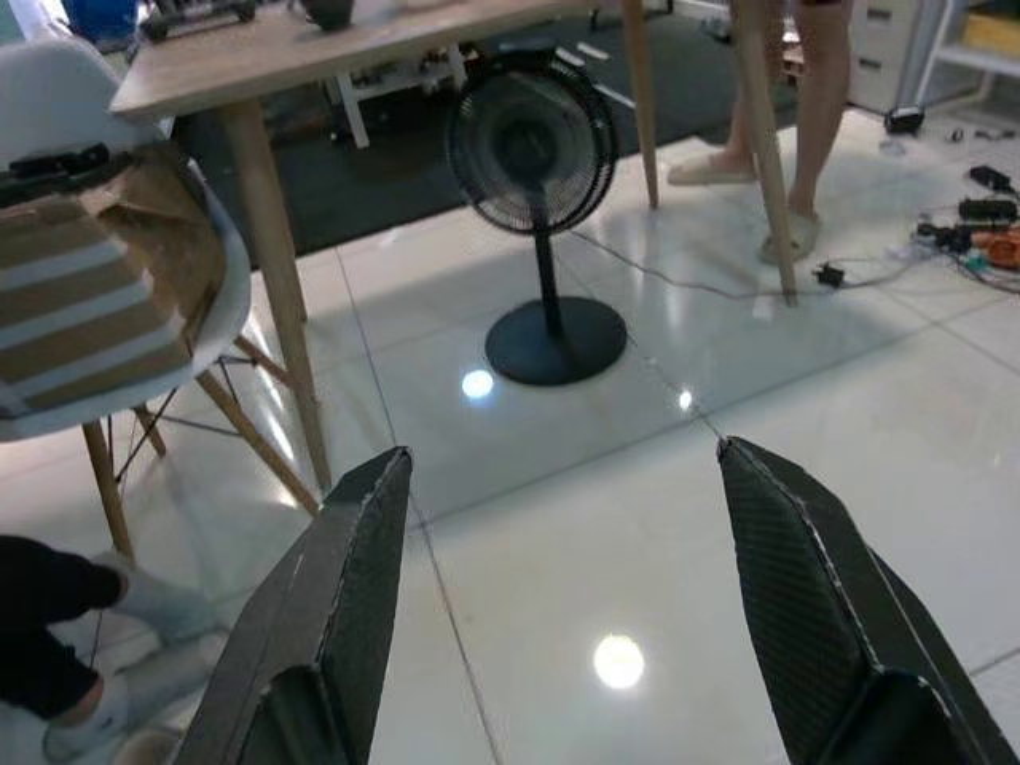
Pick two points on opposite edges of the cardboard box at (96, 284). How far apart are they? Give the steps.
Physical span ≈ 24.6 cm
Edge pixels: (69, 197), (128, 384)
Span in the image = √((128 − 69)² + (384 − 197)²) = 196 px
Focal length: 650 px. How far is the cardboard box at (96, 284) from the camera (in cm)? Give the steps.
Distance from the camera = focal length × physical span / span in the image = 650 × 24.6 / 196 = 81.6 cm
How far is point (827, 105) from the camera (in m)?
1.449
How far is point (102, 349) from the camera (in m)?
0.840
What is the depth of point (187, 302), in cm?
92.1
